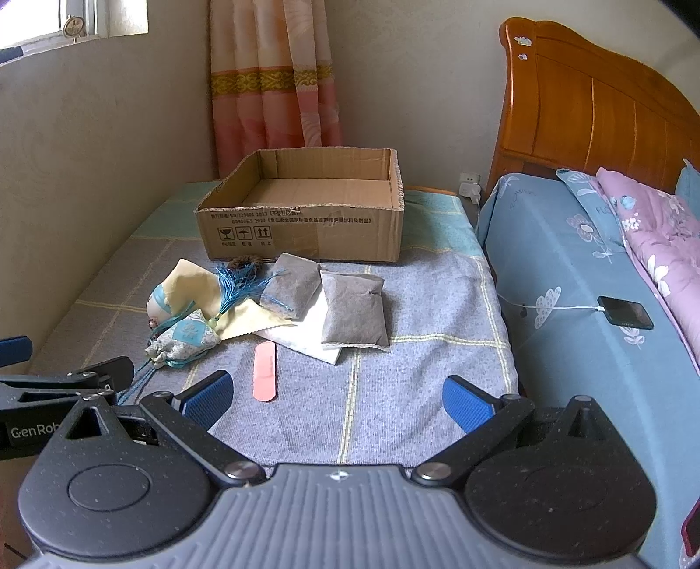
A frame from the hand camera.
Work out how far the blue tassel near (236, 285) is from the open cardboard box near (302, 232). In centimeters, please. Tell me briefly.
Somewhere around 9.9 cm.

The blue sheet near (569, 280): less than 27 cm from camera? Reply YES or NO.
NO

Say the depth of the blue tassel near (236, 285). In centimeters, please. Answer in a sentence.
It's 33.5 cm away.

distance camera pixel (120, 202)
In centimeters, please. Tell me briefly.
Around 45.7 cm.

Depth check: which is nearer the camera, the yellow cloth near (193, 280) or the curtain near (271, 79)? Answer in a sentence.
That would be the yellow cloth.

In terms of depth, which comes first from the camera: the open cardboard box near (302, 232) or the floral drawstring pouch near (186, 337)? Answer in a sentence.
It looks like the floral drawstring pouch is nearer.

